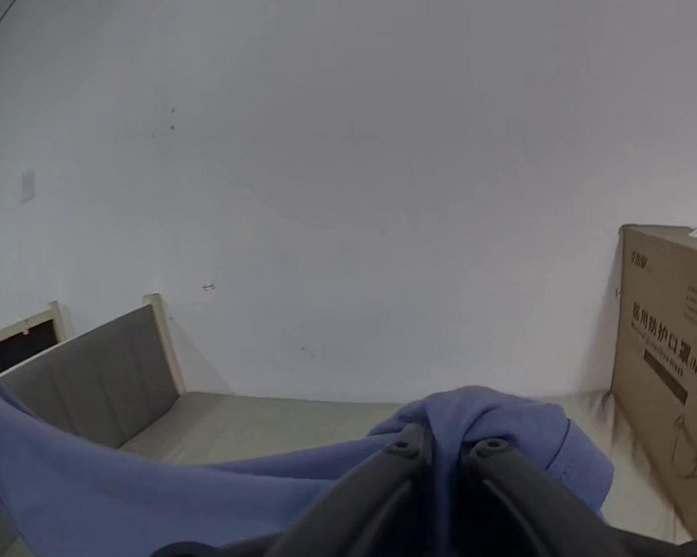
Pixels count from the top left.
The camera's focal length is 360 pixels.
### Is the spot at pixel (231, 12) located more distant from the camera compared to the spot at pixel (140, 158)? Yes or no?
no

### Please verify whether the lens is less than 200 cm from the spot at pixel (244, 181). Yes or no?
yes

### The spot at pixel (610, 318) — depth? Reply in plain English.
That's 80.5 cm.

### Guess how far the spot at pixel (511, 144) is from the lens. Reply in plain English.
The camera is 79.1 cm from the spot at pixel (511, 144).

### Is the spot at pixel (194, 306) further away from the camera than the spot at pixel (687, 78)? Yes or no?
yes

